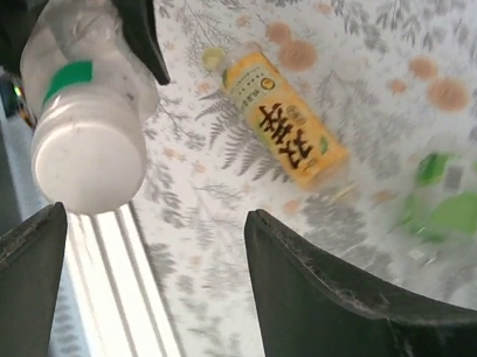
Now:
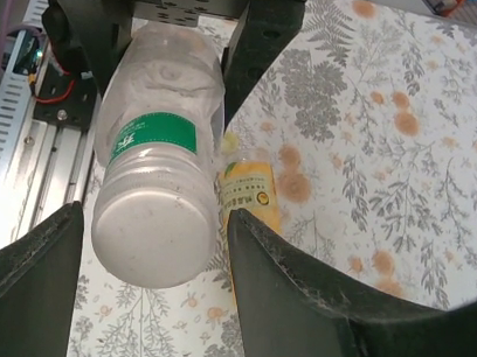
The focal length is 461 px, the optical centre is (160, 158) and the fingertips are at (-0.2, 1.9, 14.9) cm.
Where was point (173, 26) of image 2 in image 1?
out of view
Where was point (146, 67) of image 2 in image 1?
[37, 40]
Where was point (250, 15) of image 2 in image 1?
out of view
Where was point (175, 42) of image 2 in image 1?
[61, 4]
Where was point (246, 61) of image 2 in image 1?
out of view
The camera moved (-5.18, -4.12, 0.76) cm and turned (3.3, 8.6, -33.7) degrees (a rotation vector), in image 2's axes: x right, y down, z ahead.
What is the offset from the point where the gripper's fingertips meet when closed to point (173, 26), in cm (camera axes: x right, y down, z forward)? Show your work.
Same point in image 1: out of view, so can't triangulate
Depth by eye ≈ 25.6 cm
Right of the camera = (x - centre x) × depth / focal length = (173 - 160) × 25.6 / 461 = 0.7 cm
Down from the camera = (y - centre y) × depth / focal length = (26 - 158) × 25.6 / 461 = -7.3 cm
Offset = (right, down, depth) - fingertips = (0.7, -7.3, 25.6) - (-0.2, 1.9, 14.9) = (0.9, -9.2, 10.7) cm
Between the fingers? no
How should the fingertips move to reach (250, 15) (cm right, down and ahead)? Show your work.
Same point in image 1: out of view, so can't triangulate
Depth by eye ≈ 18.2 cm
Right of the camera = (x - centre x) × depth / focal length = (250 - 160) × 18.2 / 461 = 3.6 cm
Down from the camera = (y - centre y) × depth / focal length = (15 - 158) × 18.2 / 461 = -5.6 cm
Offset = (right, down, depth) - fingertips = (3.6, -5.6, 18.2) - (-0.2, 1.9, 14.9) = (3.8, -7.5, 3.3) cm
Between the fingers? no
